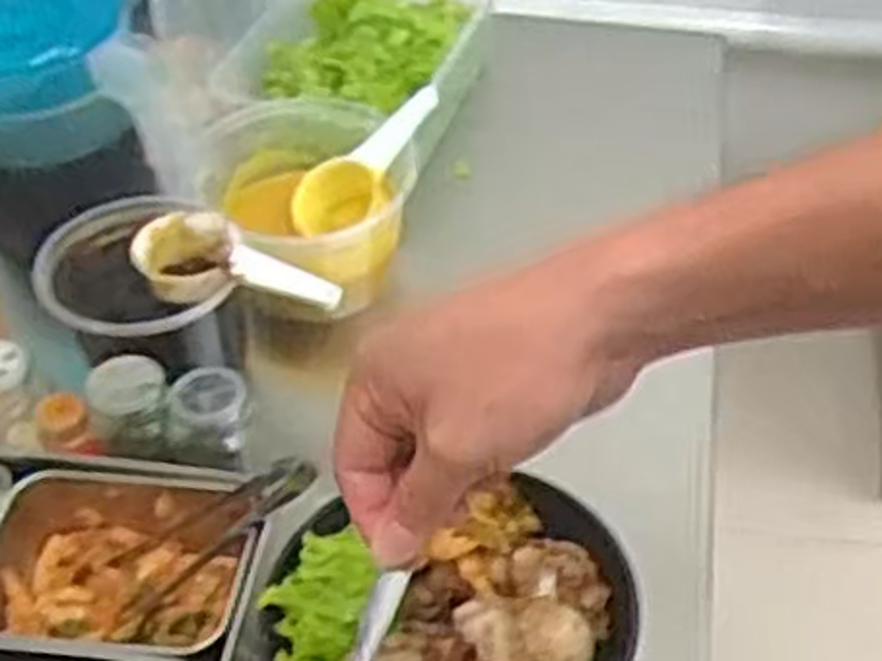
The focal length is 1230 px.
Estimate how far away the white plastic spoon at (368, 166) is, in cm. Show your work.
Edge pixels: (289, 210), (439, 100)
Physical span across the view ≈ 12.4 cm
Span in pixels = √((439 − 289)² + (210 − 100)²) = 186 px
Distance = focal length × physical span ÷ span in pixels = 1230 × 12.4 ÷ 186 = 82.0 cm
